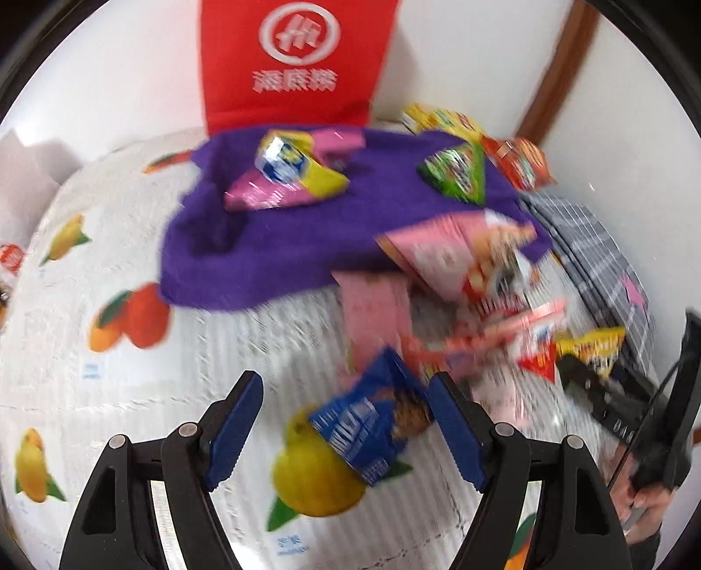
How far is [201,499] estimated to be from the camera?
0.143ft

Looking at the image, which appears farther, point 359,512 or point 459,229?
point 459,229

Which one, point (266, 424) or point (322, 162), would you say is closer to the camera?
point (266, 424)

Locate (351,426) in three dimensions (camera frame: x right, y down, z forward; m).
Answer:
(0.003, 0.063, 0.129)

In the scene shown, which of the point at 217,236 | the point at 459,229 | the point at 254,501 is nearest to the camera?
the point at 254,501

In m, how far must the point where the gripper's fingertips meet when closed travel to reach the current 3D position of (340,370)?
0.03

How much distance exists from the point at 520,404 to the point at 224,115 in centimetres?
40.9

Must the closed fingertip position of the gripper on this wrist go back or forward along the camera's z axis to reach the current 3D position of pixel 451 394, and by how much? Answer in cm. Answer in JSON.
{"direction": "back", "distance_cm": 3.9}

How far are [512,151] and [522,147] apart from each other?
0.152ft

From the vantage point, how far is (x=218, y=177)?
0.665 ft

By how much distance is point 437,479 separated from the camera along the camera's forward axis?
128mm

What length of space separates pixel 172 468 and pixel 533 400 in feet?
0.74

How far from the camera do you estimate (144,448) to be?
0.192 ft

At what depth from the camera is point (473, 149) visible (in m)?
0.24

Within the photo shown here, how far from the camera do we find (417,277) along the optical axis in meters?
0.17

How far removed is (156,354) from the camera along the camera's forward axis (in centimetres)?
13.9

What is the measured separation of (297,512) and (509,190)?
1.169 feet

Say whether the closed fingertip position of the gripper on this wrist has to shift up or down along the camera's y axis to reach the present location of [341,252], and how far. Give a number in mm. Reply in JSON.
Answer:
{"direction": "up", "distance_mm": 66}

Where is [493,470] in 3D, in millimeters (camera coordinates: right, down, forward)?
(42, 47, 57)

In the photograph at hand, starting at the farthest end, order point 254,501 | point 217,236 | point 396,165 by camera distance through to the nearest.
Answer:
1. point 396,165
2. point 217,236
3. point 254,501

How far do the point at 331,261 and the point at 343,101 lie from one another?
0.852ft

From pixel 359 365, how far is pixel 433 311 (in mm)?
77

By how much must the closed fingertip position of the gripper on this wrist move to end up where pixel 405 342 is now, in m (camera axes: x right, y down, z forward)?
(0.035, -0.013, 0.024)

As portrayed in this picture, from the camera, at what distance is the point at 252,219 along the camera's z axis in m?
0.20

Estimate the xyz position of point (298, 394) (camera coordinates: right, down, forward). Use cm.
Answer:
(-2.7, 5.1, 14.7)

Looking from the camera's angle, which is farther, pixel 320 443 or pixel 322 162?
pixel 322 162

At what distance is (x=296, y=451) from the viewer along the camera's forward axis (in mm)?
128
